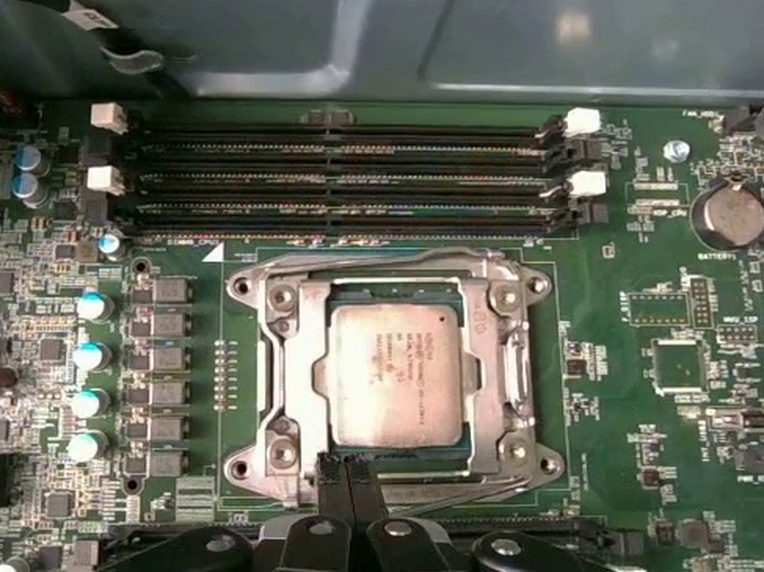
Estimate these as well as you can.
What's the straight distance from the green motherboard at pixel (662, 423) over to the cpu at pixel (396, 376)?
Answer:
~0.088 m
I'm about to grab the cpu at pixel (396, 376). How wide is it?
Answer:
~0.041 m
